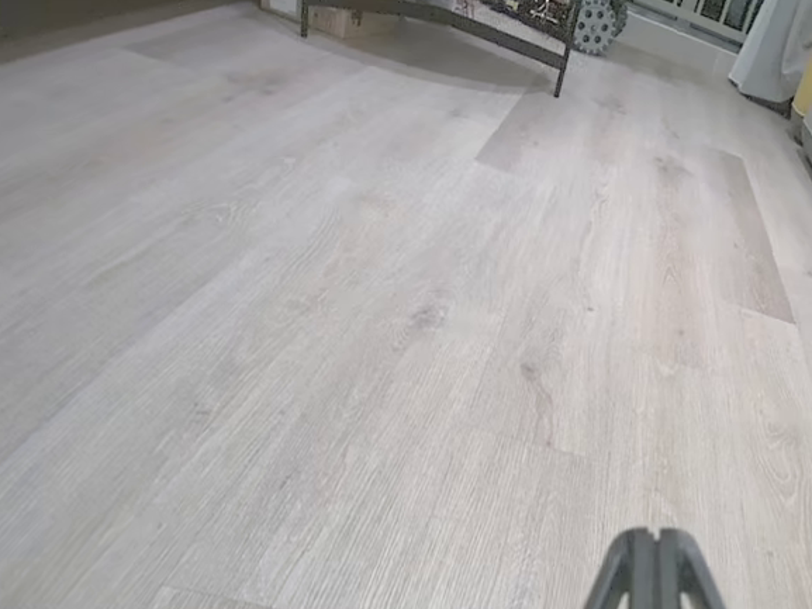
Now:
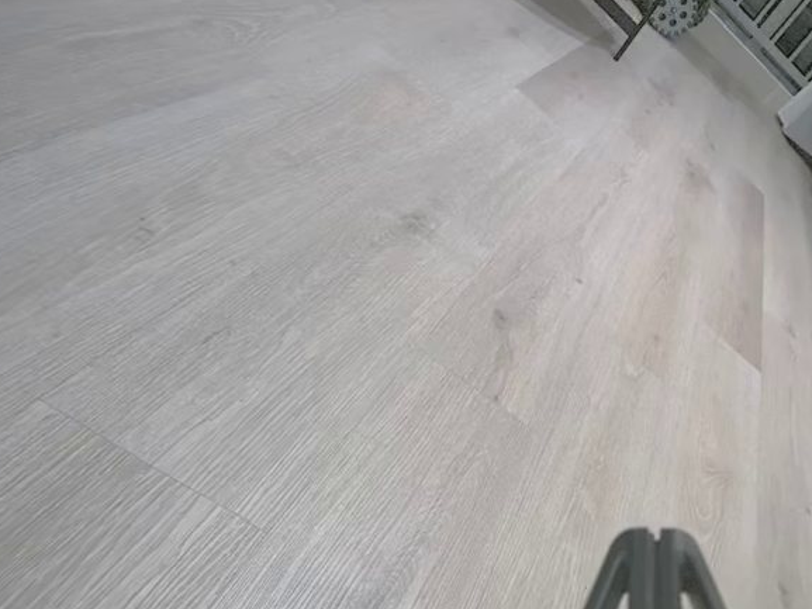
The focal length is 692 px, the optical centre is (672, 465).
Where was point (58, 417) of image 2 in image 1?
[182, 594]
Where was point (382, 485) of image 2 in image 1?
[473, 556]
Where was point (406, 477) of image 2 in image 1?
[492, 541]
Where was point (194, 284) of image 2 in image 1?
[256, 442]
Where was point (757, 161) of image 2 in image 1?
[724, 129]
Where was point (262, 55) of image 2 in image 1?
[247, 227]
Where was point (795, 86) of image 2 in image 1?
[736, 44]
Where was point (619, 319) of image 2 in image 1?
[642, 328]
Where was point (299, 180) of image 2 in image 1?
[313, 320]
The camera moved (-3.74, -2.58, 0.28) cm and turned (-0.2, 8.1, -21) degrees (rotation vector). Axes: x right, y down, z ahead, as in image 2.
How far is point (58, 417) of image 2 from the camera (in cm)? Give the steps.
Same point in image 1: (182, 594)
Lens distortion: too large to triangulate
Estimated depth ~ 50.6 cm
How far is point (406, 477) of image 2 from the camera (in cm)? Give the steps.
Same point in image 1: (492, 541)
Lens distortion: small
With the camera's turn undone = (492, 541) rotated by (0.2, -8.1, 21) degrees = (369, 451)
Disparity in x = 369 - 406 = -37 px
Pixels from centre = 369 - 672 = -303 px
Depth = (focal length * move right - pixels from centre * move ahead) / disparity = (692 * (-3.74) - (-303) * 0.28) / (-37) = (-2588.08 - (-84.84)) / (-37) = -2503.24 / (-37) = 67.7 cm
